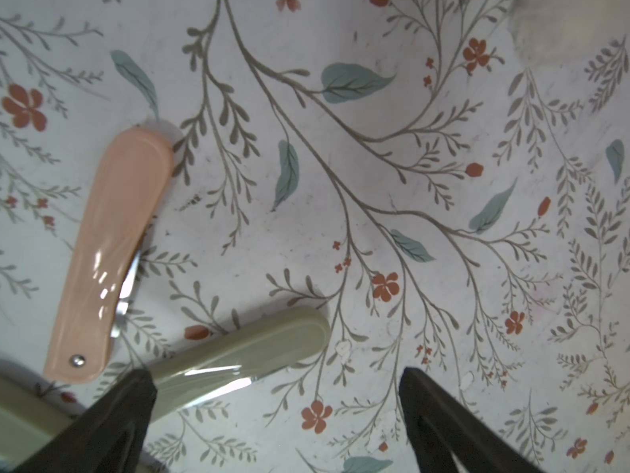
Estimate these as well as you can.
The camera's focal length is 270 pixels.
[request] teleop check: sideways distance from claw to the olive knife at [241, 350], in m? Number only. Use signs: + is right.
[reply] -0.019
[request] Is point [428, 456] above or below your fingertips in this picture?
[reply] below
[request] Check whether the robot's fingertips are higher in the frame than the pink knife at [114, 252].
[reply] no
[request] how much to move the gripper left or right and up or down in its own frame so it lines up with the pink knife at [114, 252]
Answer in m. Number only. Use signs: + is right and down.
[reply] [-0.064, -0.036]
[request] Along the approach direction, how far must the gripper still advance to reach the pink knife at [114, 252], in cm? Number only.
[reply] 2.6
